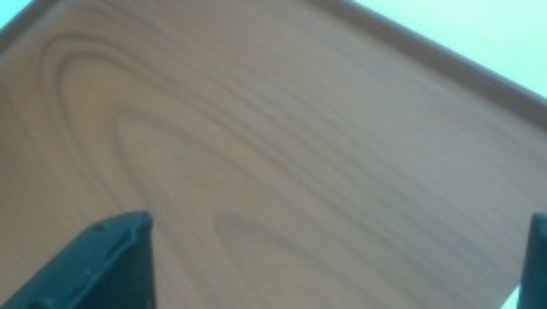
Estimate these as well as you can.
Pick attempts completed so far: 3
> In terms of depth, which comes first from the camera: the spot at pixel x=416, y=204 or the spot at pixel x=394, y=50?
The spot at pixel x=416, y=204 is closest.
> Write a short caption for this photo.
Bare brown wood-grain surface seen from above
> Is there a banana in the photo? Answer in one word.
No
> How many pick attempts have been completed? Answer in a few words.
3 pick attempts
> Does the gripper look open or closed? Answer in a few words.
Open, with its fingers apart
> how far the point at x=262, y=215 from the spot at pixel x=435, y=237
I get 0.072 metres.
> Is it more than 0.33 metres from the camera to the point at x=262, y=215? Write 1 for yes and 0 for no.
0
